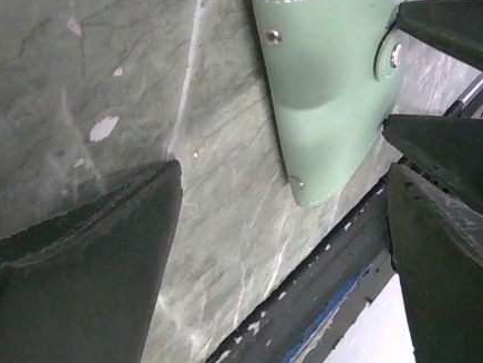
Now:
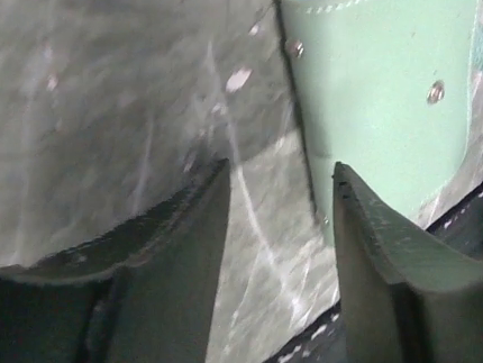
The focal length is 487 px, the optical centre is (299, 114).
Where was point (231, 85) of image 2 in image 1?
[96, 136]
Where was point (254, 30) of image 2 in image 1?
[118, 73]
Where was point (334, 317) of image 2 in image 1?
[237, 339]
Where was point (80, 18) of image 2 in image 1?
out of view
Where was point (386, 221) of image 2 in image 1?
on the gripper
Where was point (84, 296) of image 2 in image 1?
on the gripper
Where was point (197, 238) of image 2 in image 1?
on the gripper
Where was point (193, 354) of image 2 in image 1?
on the gripper
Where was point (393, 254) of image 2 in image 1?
on the gripper
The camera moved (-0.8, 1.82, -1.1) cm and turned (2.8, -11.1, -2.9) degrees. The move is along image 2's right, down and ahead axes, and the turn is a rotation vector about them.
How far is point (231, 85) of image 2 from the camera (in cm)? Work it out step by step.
Match in image 1: (96, 136)
Lens distortion: small
With the camera's turn undone = (96, 136) rotated by (-2.8, 11.1, 2.9) degrees = (198, 151)
Parallax in y = 151 - 85 = 66 px
Pixels from centre = 151 - 114 = 37 px
Depth = (focal length * move down - pixels from centre * move ahead) / parallax = (487 * 1.82 - 37 * (-1.1)) / 66 = (886.34 - (-40.7)) / 66 = 927.04 / 66 = 14.0 cm
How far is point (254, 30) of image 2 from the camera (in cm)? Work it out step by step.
Match in image 1: (118, 73)
Lens distortion: small
With the camera's turn undone = (118, 73) rotated by (-2.8, 11.1, 2.9) degrees = (221, 92)
Parallax in y = 92 - 30 = 62 px
Pixels from centre = 92 - 114 = -22 px
Depth = (focal length * move down - pixels from centre * move ahead) / parallax = (487 * 1.82 - (-22) * (-1.1)) / 62 = (886.34 - 24.2) / 62 = 862.14 / 62 = 13.9 cm
